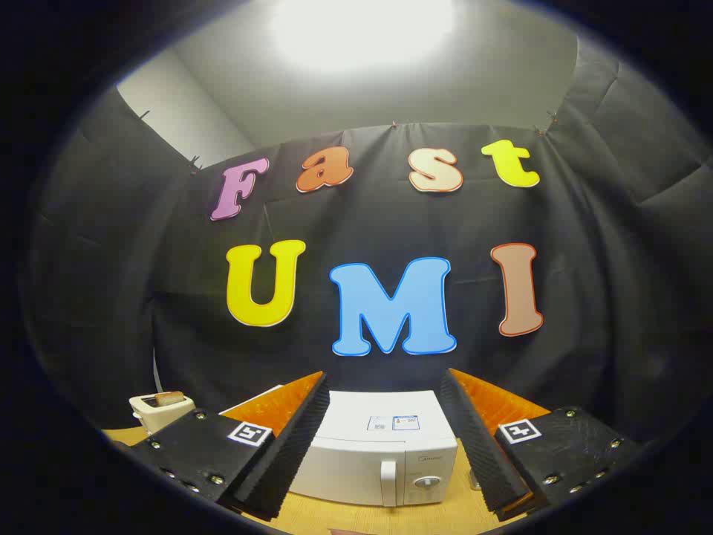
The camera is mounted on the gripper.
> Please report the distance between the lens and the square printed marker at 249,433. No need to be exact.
About 7 cm
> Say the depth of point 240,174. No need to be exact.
About 92 cm
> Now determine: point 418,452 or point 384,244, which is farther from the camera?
Point 384,244
